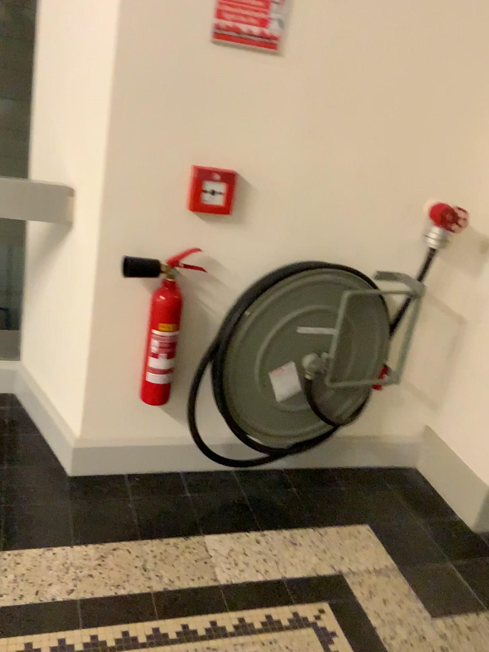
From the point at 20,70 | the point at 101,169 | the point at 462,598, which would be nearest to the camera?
the point at 101,169

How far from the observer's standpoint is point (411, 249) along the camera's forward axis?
89.1 inches

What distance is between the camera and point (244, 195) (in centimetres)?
201

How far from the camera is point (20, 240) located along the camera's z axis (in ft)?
7.94

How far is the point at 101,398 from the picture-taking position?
6.99 ft

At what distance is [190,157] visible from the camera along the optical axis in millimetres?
1904

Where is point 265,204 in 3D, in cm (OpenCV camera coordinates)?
(7, -39, 204)

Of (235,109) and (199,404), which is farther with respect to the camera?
(199,404)

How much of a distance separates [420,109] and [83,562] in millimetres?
1751

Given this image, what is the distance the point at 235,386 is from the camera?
206 centimetres

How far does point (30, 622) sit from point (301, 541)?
872mm

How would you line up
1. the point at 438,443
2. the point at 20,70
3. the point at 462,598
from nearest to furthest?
1. the point at 462,598
2. the point at 20,70
3. the point at 438,443

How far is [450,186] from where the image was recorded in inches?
87.0

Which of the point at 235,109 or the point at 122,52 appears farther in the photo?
the point at 235,109

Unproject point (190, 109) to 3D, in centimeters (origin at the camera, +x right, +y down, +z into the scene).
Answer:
(-16, -64, 185)

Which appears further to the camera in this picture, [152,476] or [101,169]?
[152,476]

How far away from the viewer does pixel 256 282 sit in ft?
6.72

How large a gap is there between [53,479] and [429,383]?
57.4 inches

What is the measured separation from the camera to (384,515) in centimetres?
229

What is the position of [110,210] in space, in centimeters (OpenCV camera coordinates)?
(-40, -35, 189)

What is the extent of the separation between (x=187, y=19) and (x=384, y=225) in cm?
93

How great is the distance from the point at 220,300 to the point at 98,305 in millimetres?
400

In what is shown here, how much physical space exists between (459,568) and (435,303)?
939 mm
